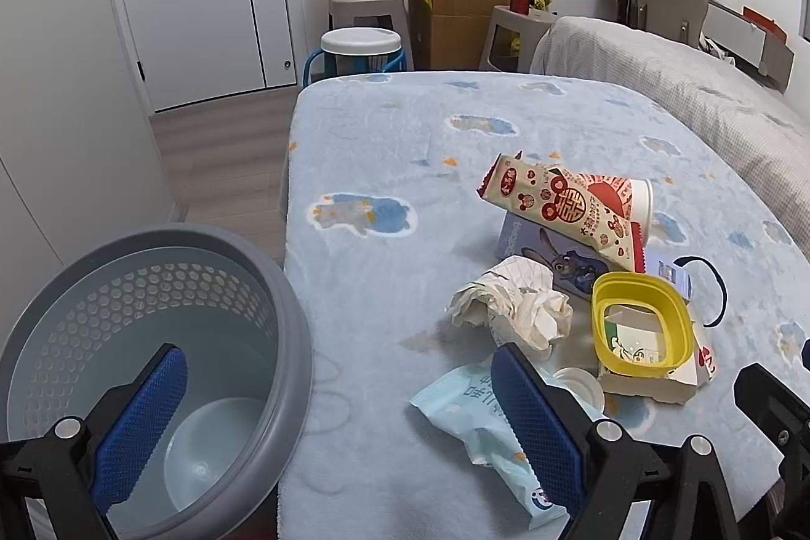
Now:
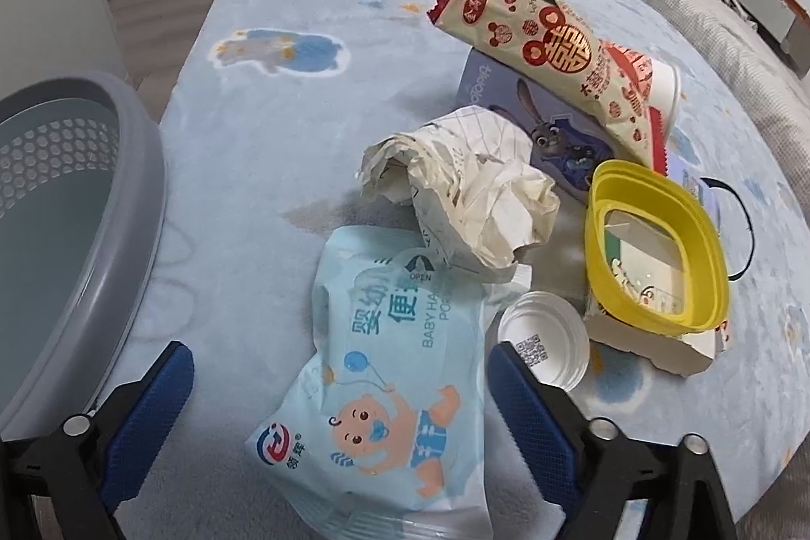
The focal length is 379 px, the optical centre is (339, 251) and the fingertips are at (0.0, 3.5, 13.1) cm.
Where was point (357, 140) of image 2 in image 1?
[436, 286]
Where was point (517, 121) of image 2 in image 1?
[542, 257]
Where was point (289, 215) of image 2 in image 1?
[402, 343]
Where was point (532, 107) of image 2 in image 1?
[550, 246]
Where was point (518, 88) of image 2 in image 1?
[540, 235]
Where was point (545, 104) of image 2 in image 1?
[559, 242]
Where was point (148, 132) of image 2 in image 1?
[290, 288]
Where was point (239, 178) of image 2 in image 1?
[361, 321]
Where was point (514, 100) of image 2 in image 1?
[538, 242]
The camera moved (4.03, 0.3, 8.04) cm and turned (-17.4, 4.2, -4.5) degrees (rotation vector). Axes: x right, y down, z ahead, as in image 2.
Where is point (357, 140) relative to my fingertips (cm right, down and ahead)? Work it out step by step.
Same point in image 1: (436, 286)
Lens distortion: small
Without the rotation = (436, 286) rotated by (17.4, -4.2, 4.5) degrees = (410, 177)
Shift in x = 410 − 357 = 53 px
Pixels from centre = 410 − 339 = 71 px
Depth = (focal length × move right − pixels from centre × move ahead) / shift = (379 × 4.03 − 71 × 8.04) / 53 = (1527.37 − 570.84) / 53 = 956.53 / 53 = 18.0 cm
Right of the camera ≈ 0.9 cm
Down from the camera ≈ -5.5 cm
Offset = (right, down, depth) − fingertips = (0.9, -5.5, 18.0) − (0.0, 3.5, 13.1) = (0.9, -9.0, 4.9) cm
If I closed now, would that point be between the fingertips? no
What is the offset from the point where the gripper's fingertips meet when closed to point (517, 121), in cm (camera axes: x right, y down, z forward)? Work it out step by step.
Same point in image 1: (542, 257)
Lens distortion: too large to triangulate
Depth ≈ 15.8 cm
Right of the camera ≈ 8.5 cm
Down from the camera ≈ -6.2 cm
Offset = (right, down, depth) − fingertips = (8.5, -6.2, 15.8) − (0.0, 3.5, 13.1) = (8.5, -9.7, 2.7) cm
If I closed now, would that point be between the fingertips? no
